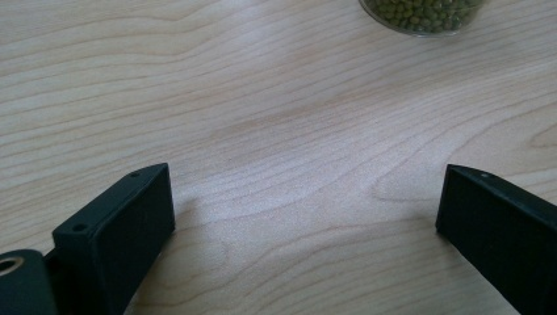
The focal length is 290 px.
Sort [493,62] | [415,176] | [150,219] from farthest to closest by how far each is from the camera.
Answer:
[493,62]
[415,176]
[150,219]

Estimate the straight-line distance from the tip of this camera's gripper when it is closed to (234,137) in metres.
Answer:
0.032

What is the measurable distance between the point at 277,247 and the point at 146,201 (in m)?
0.046

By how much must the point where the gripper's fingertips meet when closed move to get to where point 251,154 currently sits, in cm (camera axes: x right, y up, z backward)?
(-2.0, 0.9, 0.0)

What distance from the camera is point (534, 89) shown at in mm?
124

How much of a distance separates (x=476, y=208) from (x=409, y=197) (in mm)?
31

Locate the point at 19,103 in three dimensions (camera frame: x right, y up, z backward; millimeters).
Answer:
(-116, 25, -127)

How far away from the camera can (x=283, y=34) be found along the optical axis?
0.462ft

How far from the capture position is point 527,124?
117 millimetres

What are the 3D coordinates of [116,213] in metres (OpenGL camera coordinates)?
(-0.035, -0.012, -0.062)

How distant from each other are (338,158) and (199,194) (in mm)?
55

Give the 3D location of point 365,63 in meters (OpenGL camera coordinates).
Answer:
(0.040, 0.044, -0.132)

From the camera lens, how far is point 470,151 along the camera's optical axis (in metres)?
0.112

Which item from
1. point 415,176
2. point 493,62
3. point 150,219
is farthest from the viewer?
point 493,62

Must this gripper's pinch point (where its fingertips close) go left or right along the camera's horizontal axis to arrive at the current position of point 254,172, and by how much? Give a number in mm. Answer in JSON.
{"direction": "left", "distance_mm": 19}

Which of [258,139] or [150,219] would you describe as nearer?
[150,219]

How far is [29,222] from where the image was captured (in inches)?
4.08

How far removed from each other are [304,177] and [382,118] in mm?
43

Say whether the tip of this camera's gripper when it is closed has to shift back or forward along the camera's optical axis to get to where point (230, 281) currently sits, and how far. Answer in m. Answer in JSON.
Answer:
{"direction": "back", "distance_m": 0.020}

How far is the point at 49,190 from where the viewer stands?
0.357 ft

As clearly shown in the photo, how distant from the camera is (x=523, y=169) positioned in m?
0.108

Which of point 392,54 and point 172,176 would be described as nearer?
point 172,176

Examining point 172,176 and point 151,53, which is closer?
point 172,176

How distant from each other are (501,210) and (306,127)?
70 millimetres

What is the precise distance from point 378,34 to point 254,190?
99 millimetres

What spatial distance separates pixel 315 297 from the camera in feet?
0.299

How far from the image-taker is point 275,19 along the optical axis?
0.146 meters
